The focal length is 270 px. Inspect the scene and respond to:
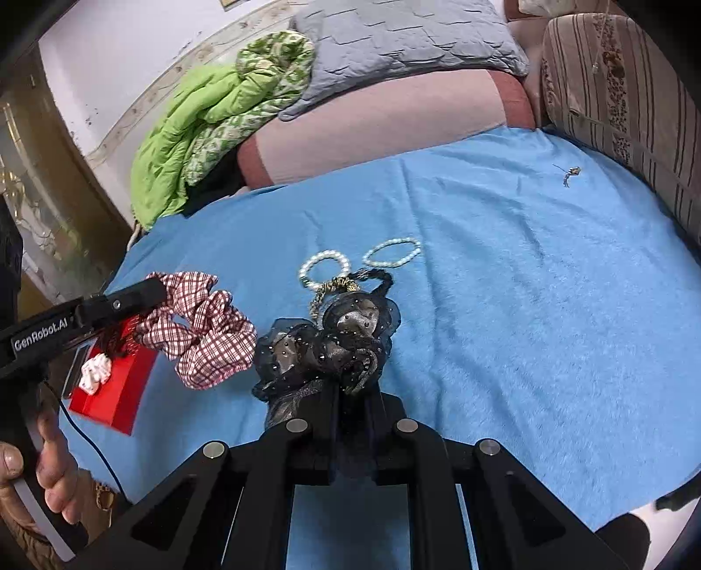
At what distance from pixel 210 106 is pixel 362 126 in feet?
1.504

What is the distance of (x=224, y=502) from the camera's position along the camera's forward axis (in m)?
0.051

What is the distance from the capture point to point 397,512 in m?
0.136

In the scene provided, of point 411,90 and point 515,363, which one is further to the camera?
point 411,90

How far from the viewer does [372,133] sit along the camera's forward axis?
21.26 inches

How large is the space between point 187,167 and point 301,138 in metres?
0.402

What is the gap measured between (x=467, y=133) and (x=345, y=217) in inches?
16.00

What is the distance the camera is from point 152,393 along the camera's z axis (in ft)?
0.931

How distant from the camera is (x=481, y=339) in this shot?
7.93 inches

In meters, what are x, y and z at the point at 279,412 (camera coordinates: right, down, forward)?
(-0.031, 0.051, 0.114)

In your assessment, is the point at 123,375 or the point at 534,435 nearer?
the point at 534,435

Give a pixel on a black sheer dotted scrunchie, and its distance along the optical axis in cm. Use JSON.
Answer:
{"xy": [333, 346], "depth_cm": 11.2}

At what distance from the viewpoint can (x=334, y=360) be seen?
0.109m

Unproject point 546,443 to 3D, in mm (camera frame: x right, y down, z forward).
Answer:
(136, 96, 125)

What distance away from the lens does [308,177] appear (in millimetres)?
635

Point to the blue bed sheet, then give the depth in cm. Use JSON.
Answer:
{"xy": [525, 307], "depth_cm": 20.1}

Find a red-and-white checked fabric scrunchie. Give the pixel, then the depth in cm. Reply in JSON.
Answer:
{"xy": [206, 333], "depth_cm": 15.5}

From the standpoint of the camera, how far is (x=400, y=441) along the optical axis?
70mm

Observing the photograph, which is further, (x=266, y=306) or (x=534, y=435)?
(x=266, y=306)
